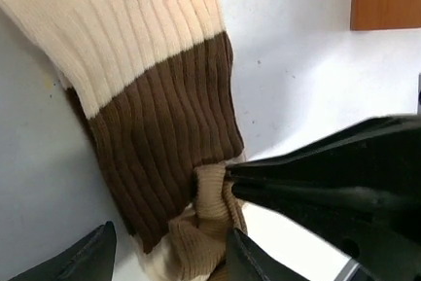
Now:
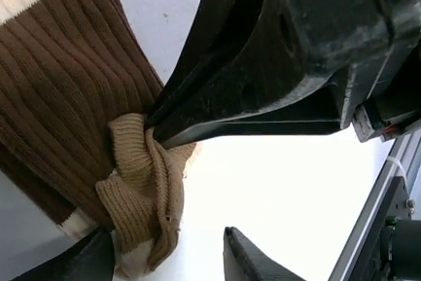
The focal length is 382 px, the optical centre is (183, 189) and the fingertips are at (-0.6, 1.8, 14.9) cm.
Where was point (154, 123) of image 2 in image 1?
[235, 181]
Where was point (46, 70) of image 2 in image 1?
[158, 114]
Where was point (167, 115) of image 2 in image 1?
[255, 187]
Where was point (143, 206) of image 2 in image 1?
[210, 248]
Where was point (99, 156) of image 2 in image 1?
[177, 192]
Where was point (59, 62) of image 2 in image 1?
[170, 109]
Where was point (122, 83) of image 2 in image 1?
[209, 130]
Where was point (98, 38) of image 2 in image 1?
[206, 90]
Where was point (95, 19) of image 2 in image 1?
[211, 75]
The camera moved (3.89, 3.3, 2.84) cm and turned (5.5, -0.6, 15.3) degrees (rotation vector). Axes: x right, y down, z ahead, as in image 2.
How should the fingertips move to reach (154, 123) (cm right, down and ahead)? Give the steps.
Match in image 1: (235, 181)
Lens distortion: small
Without the rotation = (235, 181) rotated by (-5.5, 0.6, -15.3) degrees = (240, 203)
Disparity in x = 240 − 154 = 86 px
Pixels from centre = 240 − 183 = 57 px
Depth = (focal length × move right − pixels from centre × move ahead) ÷ disparity = (382 × 3.89 − 57 × 2.84) ÷ 86 = (1485.98 − 161.88) ÷ 86 = 1324.1 ÷ 86 = 15.4 cm
Right of the camera = (x − centre x) × depth ÷ focal length = (154 − 183) × 15.4 ÷ 382 = -1.2 cm
Down from the camera = (y − centre y) × depth ÷ focal length = (123 − 189) × 15.4 ÷ 382 = -2.7 cm
From the fingertips = (right, down, depth) − fingertips = (-1.2, -2.7, 15.4) − (-0.6, 1.8, 14.9) = (-0.6, -4.5, 0.5) cm
Would the fingertips close on that exact spot? no
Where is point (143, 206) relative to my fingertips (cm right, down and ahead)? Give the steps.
Match in image 1: (210, 248)
Lens distortion: small
Without the rotation = (210, 248) rotated by (-5.5, 0.6, -15.3) degrees = (234, 276)
Disparity in x = 234 − 143 = 91 px
Pixels from centre = 234 − 183 = 51 px
Depth = (focal length × move right − pixels from centre × move ahead) ÷ disparity = (382 × 3.89 − 51 × 2.84) ÷ 91 = (1485.98 − 144.84) ÷ 91 = 1341.14 ÷ 91 = 14.7 cm
Right of the camera = (x − centre x) × depth ÷ focal length = (143 − 183) × 14.7 ÷ 382 = -1.5 cm
Down from the camera = (y − centre y) × depth ÷ focal length = (206 − 189) × 14.7 ÷ 382 = 0.7 cm
From the fingertips = (right, down, depth) − fingertips = (-1.5, 0.7, 14.7) − (-0.6, 1.8, 14.9) = (-0.9, -1.1, -0.2) cm
Would the fingertips close on that exact spot? maybe
